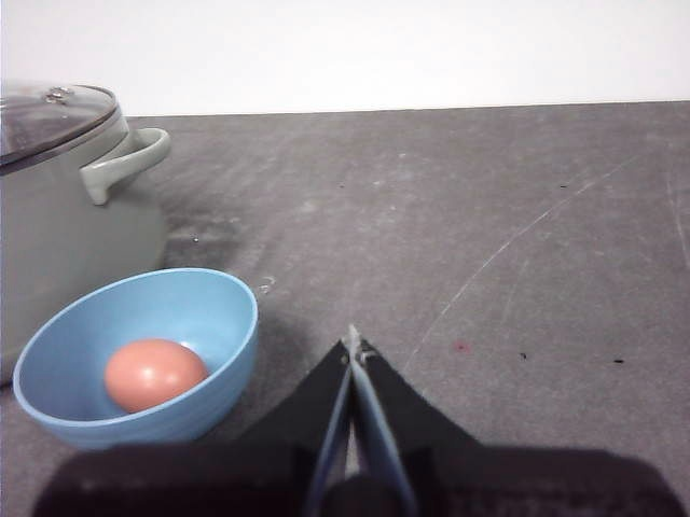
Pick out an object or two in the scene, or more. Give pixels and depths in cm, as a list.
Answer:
- blue bowl [141, 367]: 26.3 cm
- pot [65, 206]: 28.4 cm

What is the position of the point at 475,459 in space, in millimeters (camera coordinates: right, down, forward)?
(14, 23, 57)

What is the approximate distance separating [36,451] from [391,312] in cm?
22.7

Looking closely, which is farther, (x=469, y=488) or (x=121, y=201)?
(x=121, y=201)

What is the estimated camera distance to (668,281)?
34.7 cm

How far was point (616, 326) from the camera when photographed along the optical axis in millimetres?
313

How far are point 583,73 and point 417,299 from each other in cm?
52.4

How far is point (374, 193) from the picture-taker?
0.515 m

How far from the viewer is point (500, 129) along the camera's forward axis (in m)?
0.648

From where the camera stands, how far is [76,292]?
298 millimetres

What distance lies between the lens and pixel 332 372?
0.107 metres

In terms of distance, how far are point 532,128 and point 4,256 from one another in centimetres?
58.8

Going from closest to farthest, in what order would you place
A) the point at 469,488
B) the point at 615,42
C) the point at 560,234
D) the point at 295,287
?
the point at 469,488 < the point at 295,287 < the point at 560,234 < the point at 615,42

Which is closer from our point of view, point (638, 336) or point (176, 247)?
point (638, 336)

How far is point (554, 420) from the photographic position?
0.258m

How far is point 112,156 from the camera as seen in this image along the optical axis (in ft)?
1.027

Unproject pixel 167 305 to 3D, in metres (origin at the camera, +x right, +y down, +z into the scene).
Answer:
(-0.118, 0.031, 0.310)

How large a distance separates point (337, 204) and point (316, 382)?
1.341 ft
